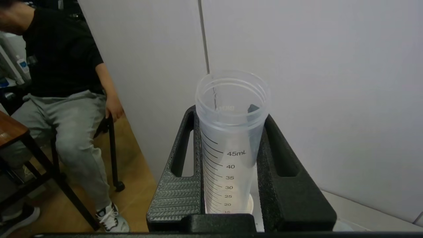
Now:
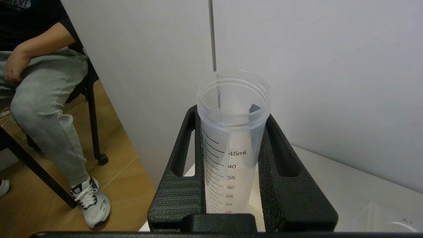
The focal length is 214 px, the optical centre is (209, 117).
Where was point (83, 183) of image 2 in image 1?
[106, 207]
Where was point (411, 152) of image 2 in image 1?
[331, 172]
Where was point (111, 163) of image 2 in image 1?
[127, 190]
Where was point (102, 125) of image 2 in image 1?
[118, 155]
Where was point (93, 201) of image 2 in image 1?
[115, 223]
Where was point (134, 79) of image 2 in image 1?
[158, 124]
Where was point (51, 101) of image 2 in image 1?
[86, 137]
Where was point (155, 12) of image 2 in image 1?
[177, 87]
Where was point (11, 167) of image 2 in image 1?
[39, 196]
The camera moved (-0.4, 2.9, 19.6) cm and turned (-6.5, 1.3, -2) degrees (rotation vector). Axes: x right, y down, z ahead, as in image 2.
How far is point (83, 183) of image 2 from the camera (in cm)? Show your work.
Match in image 1: (106, 207)
Lens distortion: small
With the camera's turn undone = (106, 207) rotated by (6.5, -1.3, 2) degrees = (102, 177)
Disparity in x = 102 − 83 = 19 px
Pixels from centre = 102 − 209 = -107 px
Depth = (focal length × move right − pixels from centre × move ahead) / disparity = (214 × (-0.4) − (-107) × 19.6) / 19 = (-85.6 − (-2097.2)) / 19 = 2011.6 / 19 = 105.9 cm
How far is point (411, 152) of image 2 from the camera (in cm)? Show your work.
Match in image 1: (331, 172)
Lens distortion: small
With the camera's turn undone = (331, 172) rotated by (6.5, -1.3, 2) degrees = (320, 150)
Disparity in x = 320 − 411 = -91 px
Pixels from centre = 320 − 209 = 111 px
Depth = (focal length × move right − pixels from centre × move ahead) / disparity = (214 × (-0.4) − 111 × 19.6) / (-91) = (-85.6 − 2175.6) / (-91) = -2261.2 / (-91) = 24.8 cm
